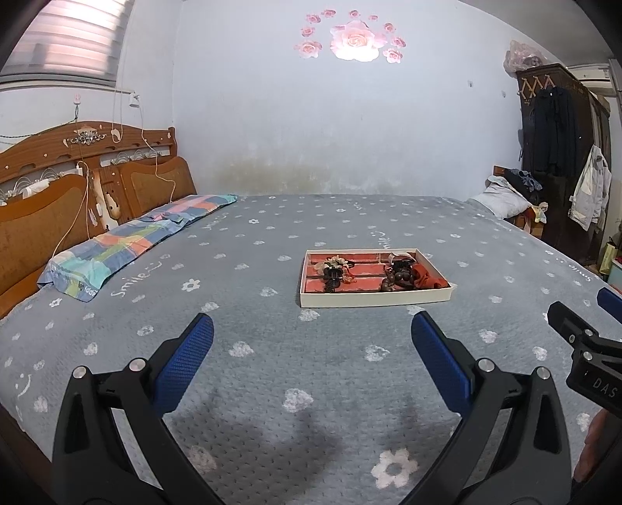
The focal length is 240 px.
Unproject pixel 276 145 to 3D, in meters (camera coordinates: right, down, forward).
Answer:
(-0.249, -0.747, 1.630)

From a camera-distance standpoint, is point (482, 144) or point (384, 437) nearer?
point (384, 437)

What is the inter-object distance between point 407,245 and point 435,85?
1537mm

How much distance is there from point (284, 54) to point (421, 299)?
1840mm

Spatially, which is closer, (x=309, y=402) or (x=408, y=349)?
(x=309, y=402)

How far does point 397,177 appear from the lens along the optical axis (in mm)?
1677

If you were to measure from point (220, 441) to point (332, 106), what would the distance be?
1823 mm

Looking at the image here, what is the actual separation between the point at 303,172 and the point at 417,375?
1607 mm

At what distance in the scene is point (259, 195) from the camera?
1772mm

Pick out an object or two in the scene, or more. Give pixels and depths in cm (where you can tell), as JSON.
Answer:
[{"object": "grey flower-print blanket", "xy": [253, 369], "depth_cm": 31.2}, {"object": "checked pillow", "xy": [128, 245], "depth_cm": 68.7}, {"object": "shallow cream tray", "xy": [373, 300], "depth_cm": 46.0}, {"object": "pale flower", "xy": [336, 260]}]

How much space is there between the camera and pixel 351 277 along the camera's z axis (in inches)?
22.50

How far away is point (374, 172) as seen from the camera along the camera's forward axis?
167.4cm

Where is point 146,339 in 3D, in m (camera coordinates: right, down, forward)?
(-0.303, 0.169, 0.344)

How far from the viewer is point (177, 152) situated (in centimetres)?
164.5

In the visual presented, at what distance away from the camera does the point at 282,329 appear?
412 millimetres

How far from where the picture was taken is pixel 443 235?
0.874 meters

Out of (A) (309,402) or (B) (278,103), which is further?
(B) (278,103)

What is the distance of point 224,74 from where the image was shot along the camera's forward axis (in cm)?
141.0
